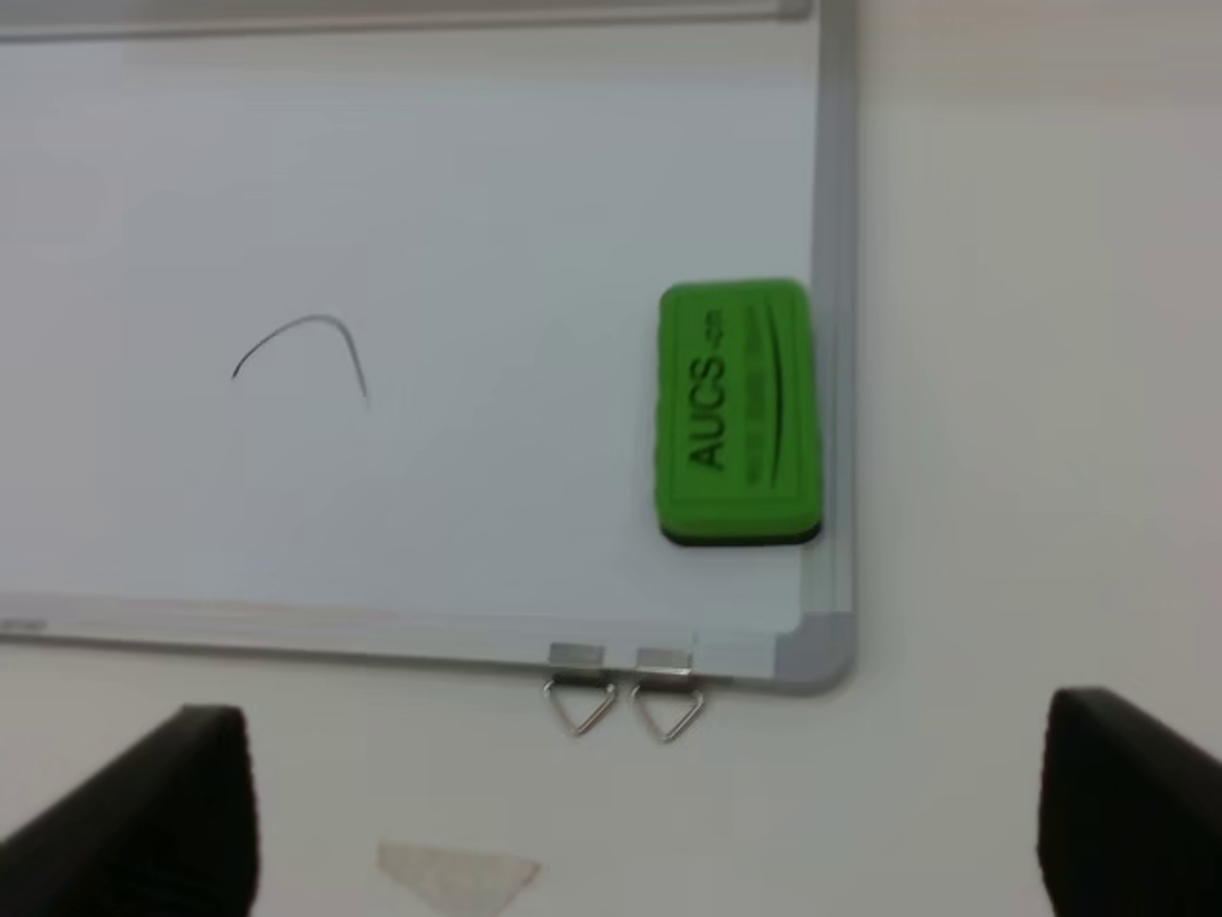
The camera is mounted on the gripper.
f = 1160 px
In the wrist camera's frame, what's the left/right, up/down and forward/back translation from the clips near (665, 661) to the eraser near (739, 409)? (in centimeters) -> right: 2.9 cm; up: 8.8 cm; forward: 3.5 cm
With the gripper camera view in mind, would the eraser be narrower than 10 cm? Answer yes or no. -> yes
